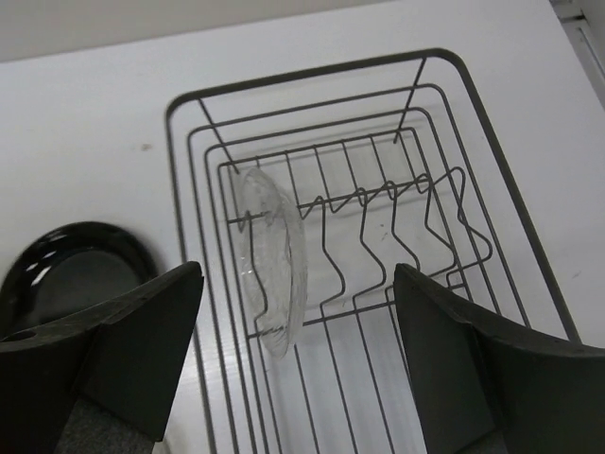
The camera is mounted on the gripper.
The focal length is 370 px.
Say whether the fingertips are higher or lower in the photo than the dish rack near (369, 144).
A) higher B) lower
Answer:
B
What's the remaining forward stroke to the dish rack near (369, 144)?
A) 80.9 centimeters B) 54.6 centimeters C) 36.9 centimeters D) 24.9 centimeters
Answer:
D
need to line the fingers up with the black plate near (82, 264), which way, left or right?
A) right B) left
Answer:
B
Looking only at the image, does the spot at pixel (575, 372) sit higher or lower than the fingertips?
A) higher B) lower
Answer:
B
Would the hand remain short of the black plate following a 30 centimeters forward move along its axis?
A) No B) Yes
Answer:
A
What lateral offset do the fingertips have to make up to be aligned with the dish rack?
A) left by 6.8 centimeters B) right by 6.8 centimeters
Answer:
B
